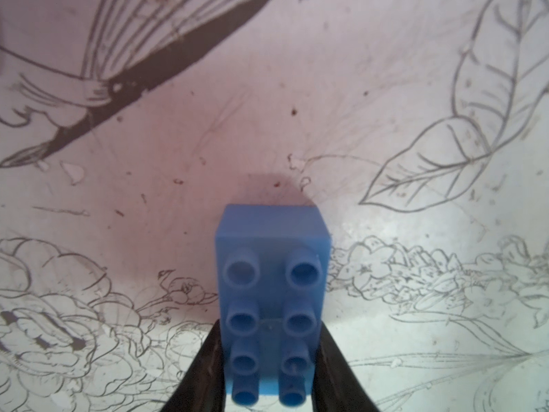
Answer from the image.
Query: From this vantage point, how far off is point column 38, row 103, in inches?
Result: 2.6 in.
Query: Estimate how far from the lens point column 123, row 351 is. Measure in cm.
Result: 10.5 cm.
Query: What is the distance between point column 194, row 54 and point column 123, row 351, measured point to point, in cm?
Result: 11.9 cm.
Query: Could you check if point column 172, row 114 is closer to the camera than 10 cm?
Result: Yes.
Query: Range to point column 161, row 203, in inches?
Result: 3.1 in.
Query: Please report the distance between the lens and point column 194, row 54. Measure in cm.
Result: 6.2 cm.
